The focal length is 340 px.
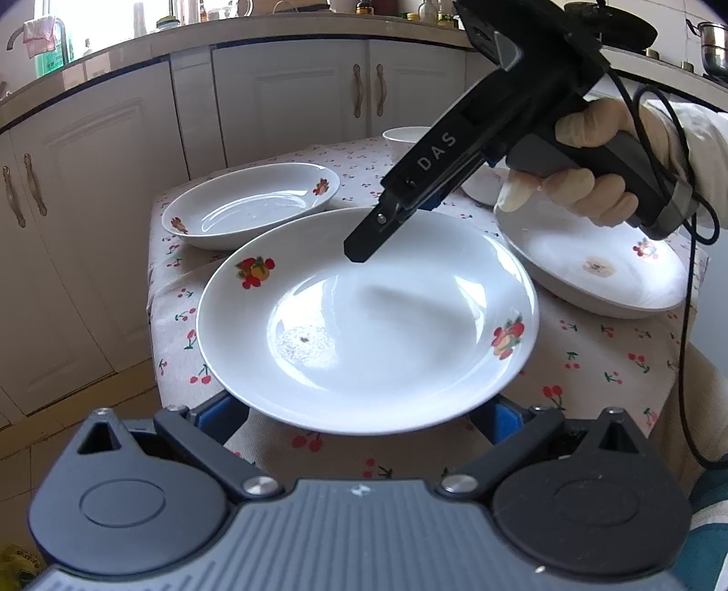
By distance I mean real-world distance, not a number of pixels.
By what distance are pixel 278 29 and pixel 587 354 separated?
2.446 feet

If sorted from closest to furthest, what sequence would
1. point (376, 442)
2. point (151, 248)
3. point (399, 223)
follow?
point (376, 442) → point (399, 223) → point (151, 248)

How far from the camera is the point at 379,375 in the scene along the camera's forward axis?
162 millimetres

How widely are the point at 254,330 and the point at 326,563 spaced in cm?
15.2

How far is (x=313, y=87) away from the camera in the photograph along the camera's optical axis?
26.25 inches

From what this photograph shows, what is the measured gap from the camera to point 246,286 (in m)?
0.20

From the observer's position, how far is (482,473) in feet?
0.21

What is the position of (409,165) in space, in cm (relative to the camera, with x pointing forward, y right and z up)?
(13.9, 2.1, 6.2)

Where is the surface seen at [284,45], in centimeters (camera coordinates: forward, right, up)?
(56.5, -16.8, 57.2)

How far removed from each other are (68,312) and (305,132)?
716mm

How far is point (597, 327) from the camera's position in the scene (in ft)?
0.62

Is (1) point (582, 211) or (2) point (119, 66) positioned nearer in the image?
(1) point (582, 211)

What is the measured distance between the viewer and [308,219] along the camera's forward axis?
222mm

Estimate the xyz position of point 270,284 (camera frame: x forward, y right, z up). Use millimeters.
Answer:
(206, -56, 14)

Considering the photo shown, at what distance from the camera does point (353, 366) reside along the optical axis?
0.17 m

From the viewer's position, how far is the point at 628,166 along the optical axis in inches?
5.07

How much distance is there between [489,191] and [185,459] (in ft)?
1.08

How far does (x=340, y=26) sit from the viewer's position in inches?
21.98

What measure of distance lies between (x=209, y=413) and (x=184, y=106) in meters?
0.69

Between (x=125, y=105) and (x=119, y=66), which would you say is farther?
(x=125, y=105)

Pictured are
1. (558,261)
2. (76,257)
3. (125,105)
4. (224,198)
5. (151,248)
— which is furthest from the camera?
(76,257)

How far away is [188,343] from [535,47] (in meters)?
0.26

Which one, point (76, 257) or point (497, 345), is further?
point (76, 257)
